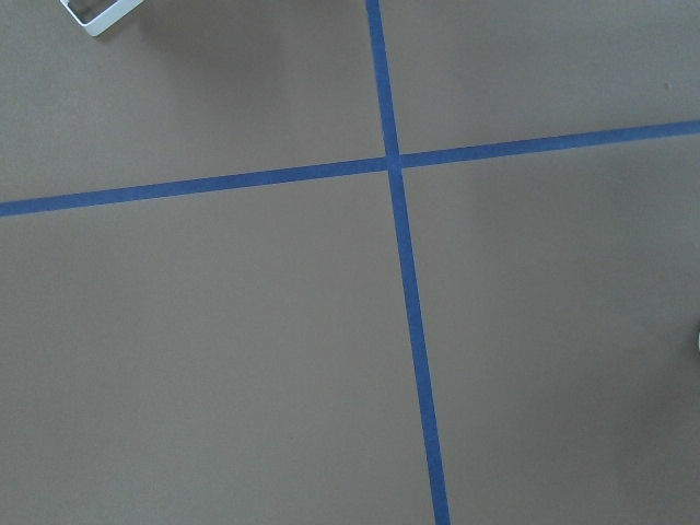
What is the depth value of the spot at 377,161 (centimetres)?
Around 36.3 centimeters
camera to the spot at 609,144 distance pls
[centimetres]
Around 36.5 centimeters
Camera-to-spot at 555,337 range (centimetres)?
Around 35.5 centimeters
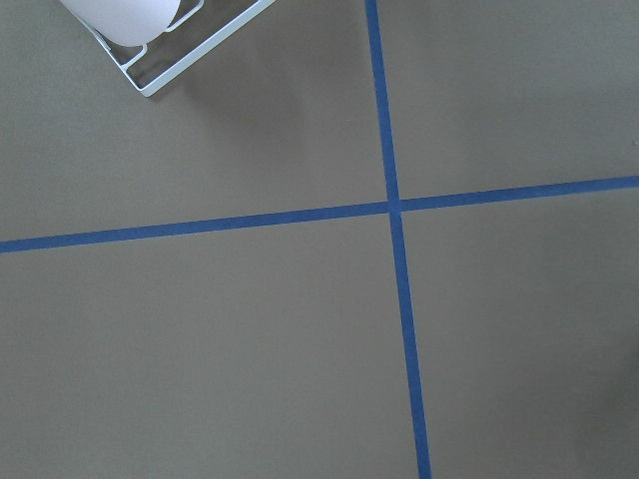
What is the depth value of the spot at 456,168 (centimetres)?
Around 39.2 centimeters
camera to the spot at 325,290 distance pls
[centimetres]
Around 39.0 centimeters
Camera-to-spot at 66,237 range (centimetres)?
Around 40.2 centimeters
